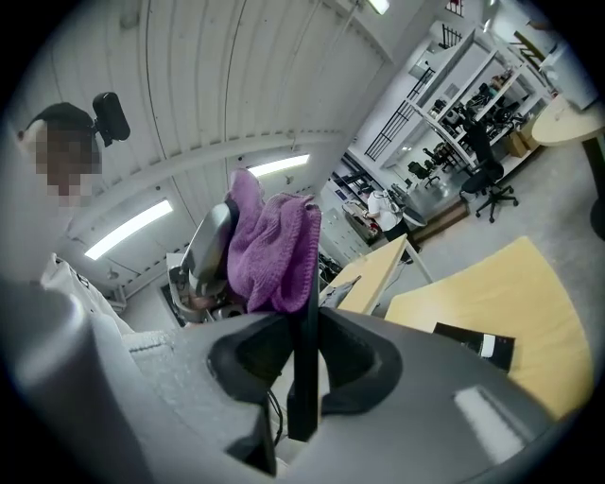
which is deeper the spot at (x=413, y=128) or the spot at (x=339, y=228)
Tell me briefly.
The spot at (x=413, y=128) is the farther one.
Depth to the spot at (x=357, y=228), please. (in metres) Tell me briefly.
Close to 3.55 metres.
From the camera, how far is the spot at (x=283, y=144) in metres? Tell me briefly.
I'd estimate 1.71 metres.
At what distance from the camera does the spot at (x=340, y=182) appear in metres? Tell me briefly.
Roughly 4.56 metres from the viewpoint.
